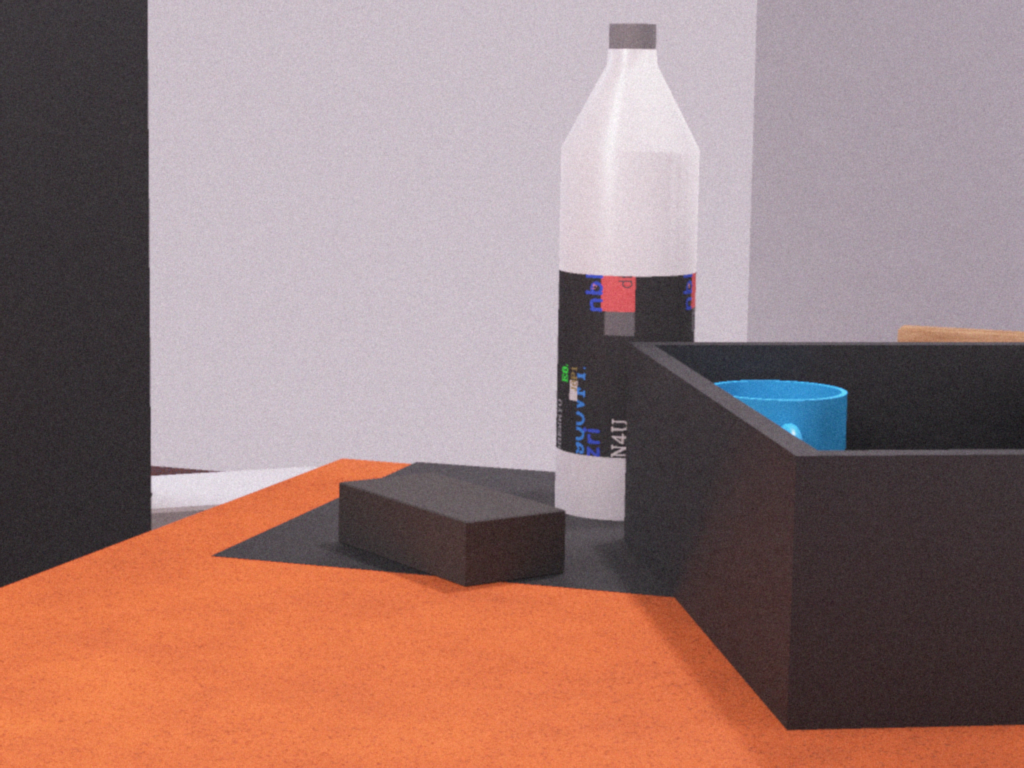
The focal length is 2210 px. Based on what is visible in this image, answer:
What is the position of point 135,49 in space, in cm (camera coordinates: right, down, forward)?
(-27.6, -24.5, 162.0)

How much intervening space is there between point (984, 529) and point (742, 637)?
0.14 m

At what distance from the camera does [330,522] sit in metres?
1.38

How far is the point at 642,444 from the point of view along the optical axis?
1.28m

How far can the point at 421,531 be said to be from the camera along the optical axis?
1243mm

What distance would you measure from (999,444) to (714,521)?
329mm

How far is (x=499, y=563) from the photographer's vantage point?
122.1cm

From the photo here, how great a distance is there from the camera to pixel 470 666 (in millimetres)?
1050

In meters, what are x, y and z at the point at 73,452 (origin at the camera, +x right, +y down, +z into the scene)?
(-0.312, 0.049, 1.572)

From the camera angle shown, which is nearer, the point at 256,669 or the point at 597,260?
the point at 256,669

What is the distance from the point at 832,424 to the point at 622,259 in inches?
7.73

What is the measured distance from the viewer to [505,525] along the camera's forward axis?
122.0cm

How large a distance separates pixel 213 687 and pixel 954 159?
4.71 metres

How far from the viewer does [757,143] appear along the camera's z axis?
6367 millimetres

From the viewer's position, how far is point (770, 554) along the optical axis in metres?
0.98

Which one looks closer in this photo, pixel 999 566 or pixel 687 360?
pixel 999 566

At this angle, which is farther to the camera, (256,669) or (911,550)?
(256,669)
